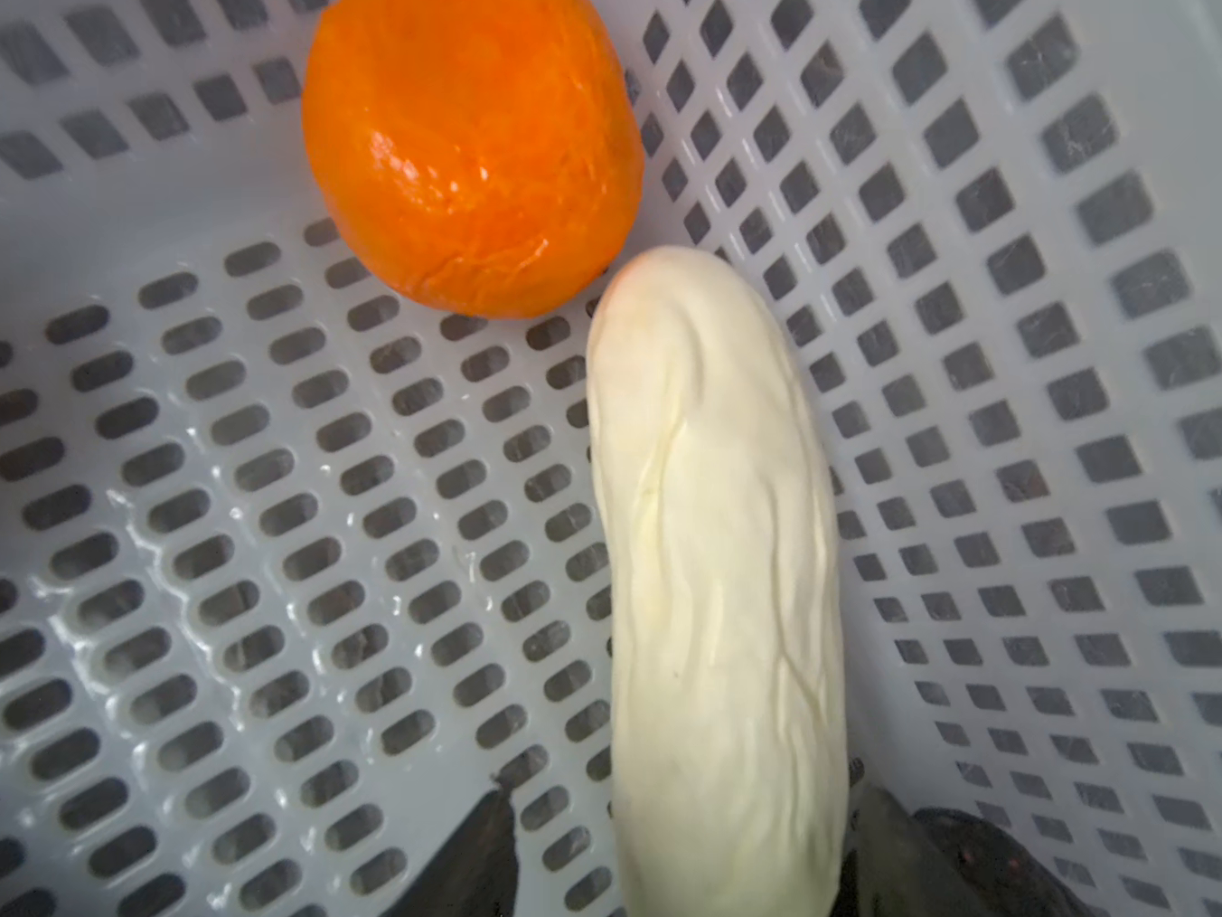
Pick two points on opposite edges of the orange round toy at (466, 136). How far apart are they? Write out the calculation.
Real size: about 5.4 cm
Edges: (305, 136), (637, 136)
Size in pixels = 637 - 305 = 332 px
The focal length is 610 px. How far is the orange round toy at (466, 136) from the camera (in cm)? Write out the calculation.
Distance from the camera = focal length * real size / size in pixels = 610 * 5.4 / 332 = 9.9 cm
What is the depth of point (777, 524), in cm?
10.5
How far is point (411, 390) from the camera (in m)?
0.138
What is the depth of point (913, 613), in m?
0.137
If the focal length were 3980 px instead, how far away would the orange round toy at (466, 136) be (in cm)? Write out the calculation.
Distance from the camera = focal length * real size / size in pixels = 3980 * 5.4 / 332 = 64.7 cm
